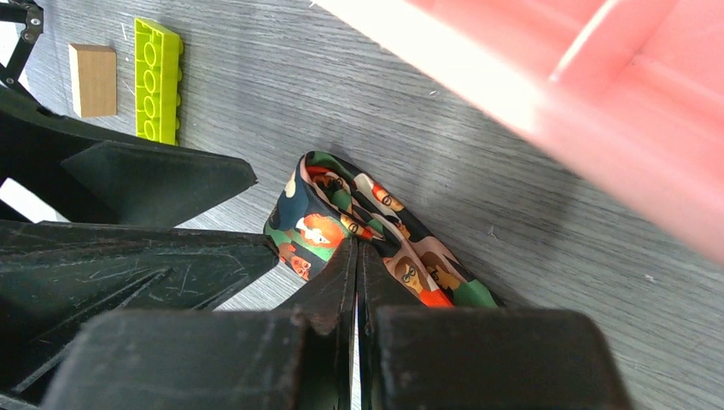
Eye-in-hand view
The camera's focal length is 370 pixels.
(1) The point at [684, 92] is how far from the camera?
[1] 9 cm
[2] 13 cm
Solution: [1] 9 cm
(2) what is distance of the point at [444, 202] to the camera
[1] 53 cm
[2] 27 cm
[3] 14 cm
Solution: [3] 14 cm
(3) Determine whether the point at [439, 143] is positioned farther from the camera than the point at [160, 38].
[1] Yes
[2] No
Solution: [2] No
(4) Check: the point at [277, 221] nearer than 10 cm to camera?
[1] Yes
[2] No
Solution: [2] No
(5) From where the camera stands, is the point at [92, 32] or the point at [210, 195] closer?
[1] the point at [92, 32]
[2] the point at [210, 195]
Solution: [2] the point at [210, 195]
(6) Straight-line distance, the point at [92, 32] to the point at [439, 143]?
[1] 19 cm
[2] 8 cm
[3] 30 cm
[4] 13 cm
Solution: [3] 30 cm
